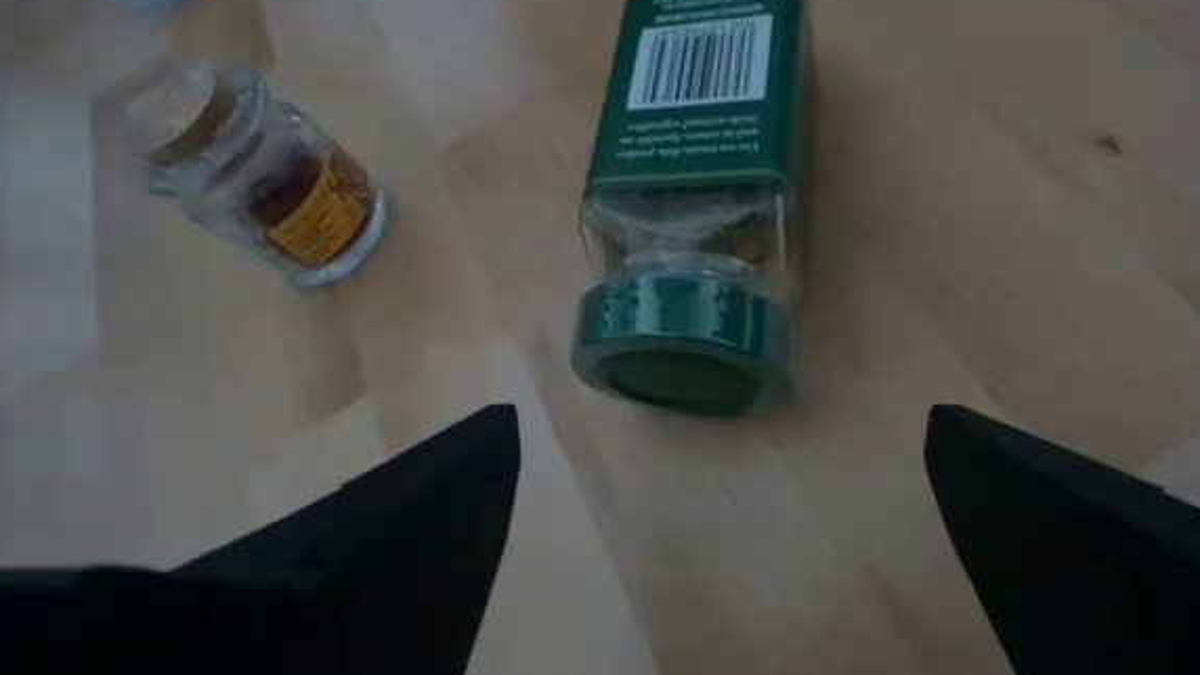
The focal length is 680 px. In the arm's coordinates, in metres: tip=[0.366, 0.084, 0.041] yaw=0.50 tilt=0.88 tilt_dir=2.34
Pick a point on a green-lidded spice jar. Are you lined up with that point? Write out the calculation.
Green-lidded spice jar: pixel (697, 177)
Where the gripper would land if it went straight down: (767, 488)
Offset right in the picture ≈ -0.002 m
Offset up in the picture ≈ 0.047 m
Picture right, in the arm's axes = (cos(yaw), sin(yaw)) = (cos(0.50), sin(0.50)) = (0.878, 0.479)
Picture up, in the arm's axes = (-sin(yaw), cos(yaw)) = (-0.479, 0.878)
Move = offset right · picture right + offset up · picture up = -0.002 · (0.878, 0.479) + 0.047 · (-0.479, 0.878) = (-0.024, 0.040) m
Goal = tip + move = (0.366, 0.084) + (-0.024, 0.040) = (0.342, 0.124) m
Length of the move = √((-0.024)² + 0.040²) = 0.047 m
Lined up (within 0.02 m)? 0.047 ≥ 0.02, so no
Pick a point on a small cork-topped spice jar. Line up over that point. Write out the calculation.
Small cork-topped spice jar: pixel (263, 177)
Where the gripper would land if it went straight down: (767, 488)
Offset right in the picture ≈ -0.116 m
Offset up in the picture ≈ 0.076 m
Picture right, in the arm's axes = (cos(yaw), sin(yaw)) = (cos(0.50), sin(0.50)) = (0.878, 0.479)
Picture up, in the arm's axes = (-sin(yaw), cos(yaw)) = (-0.479, 0.878)
Move = offset right · picture right + offset up · picture up = -0.116 · (0.878, 0.479) + 0.076 · (-0.479, 0.878) = (-0.138, 0.011) m
Goal = tip + move = (0.366, 0.084) + (-0.138, 0.011) = (0.228, 0.095) m
Length of the move = √((-0.138)² + 0.011²) = 0.138 m
Lined up to begin with (within 0.02 m)? 0.138 ≥ 0.02, so no
